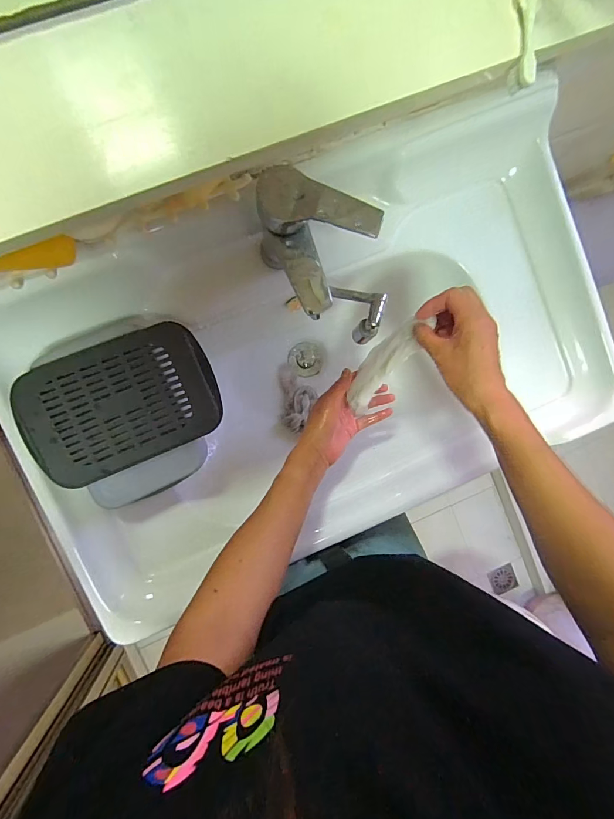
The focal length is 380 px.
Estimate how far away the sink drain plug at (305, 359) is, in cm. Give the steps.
Edges: (287, 359), (324, 359)
Real size ~ 6.6 cm
Size in pixels = 324 - 287 = 37 px
Distance = focal length * real size / size in pixels = 380 * 6.6 / 37 = 67.8 cm
